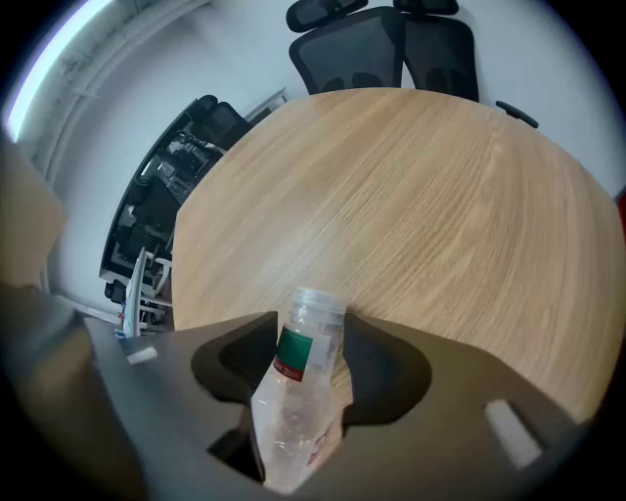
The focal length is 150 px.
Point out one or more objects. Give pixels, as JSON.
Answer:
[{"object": "clear bottle", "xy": [292, 401]}]

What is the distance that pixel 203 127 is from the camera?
2.166ft
